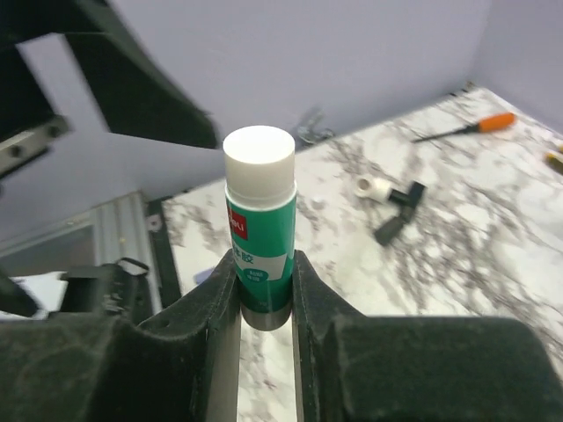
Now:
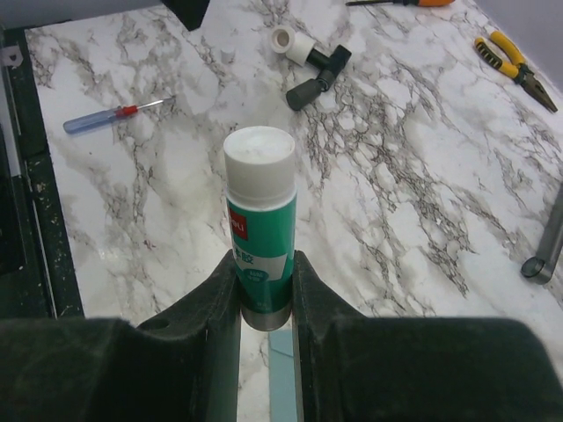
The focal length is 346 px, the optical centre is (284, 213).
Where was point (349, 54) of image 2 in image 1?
[424, 187]
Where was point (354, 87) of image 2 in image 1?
[434, 216]
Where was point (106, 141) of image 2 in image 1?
hidden
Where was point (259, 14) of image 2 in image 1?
[339, 162]
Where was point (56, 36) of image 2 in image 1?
[184, 203]
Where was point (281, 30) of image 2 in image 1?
[362, 179]
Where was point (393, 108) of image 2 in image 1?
[476, 232]
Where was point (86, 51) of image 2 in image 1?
[206, 213]
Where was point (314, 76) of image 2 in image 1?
[396, 213]
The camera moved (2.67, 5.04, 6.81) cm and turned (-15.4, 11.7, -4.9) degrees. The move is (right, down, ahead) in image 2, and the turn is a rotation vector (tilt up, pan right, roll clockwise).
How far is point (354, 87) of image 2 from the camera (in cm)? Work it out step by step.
Same point in image 1: (434, 216)
Lens distortion: small
With the camera's turn undone = (434, 216) rotated by (15.4, -11.7, 4.9) degrees = (362, 133)
Parallax in y = 133 - 87 = 46 px
Pixels from centre = 133 - 213 = -80 px
Depth = (focal length · move down - pixels from centre · move ahead) / parallax = (346 · 5.04 - (-80) · 6.81) / 46 = (1743.84 - (-544.8)) / 46 = 2288.64 / 46 = 49.8 cm
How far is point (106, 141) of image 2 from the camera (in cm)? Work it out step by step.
Same point in image 1: hidden, so can't triangulate
Depth by eye ≈ 41.4 cm
